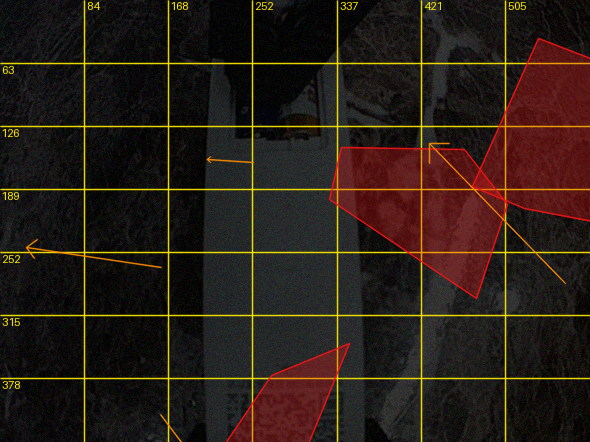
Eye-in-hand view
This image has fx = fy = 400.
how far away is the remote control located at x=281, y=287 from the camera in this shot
0.08 meters.
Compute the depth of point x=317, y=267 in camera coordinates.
0.09 meters.
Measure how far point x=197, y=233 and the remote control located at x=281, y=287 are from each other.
0.04 meters.
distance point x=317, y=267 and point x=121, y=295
0.06 meters.
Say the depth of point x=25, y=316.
0.10 meters.
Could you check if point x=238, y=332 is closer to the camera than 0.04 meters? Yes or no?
No.
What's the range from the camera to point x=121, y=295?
0.10 meters.
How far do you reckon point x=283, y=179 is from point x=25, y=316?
0.09 meters.
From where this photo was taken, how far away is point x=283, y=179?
0.09 meters.
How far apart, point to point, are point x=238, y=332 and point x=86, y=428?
0.06 meters.
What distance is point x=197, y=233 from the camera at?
0.11 meters.
